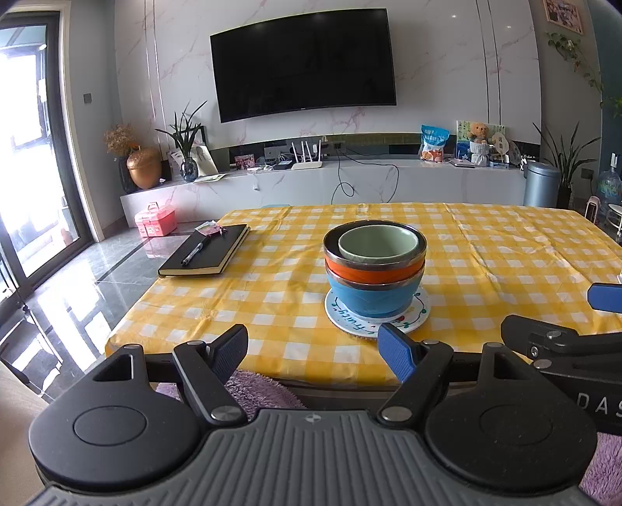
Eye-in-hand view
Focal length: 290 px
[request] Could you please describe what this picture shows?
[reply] The picture shows a robotic gripper in front of a cloth-covered table holding stacked bowls and a notebook, with a bright living room in the background.
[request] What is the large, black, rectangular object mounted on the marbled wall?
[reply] It is a flat-screen television.
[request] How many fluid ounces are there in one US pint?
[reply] There are 16 US fluid ounces in one US pint.
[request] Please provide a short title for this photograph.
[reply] Living Room Table Viewed Past a Gripper
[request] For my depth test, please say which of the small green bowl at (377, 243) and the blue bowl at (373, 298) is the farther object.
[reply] the small green bowl
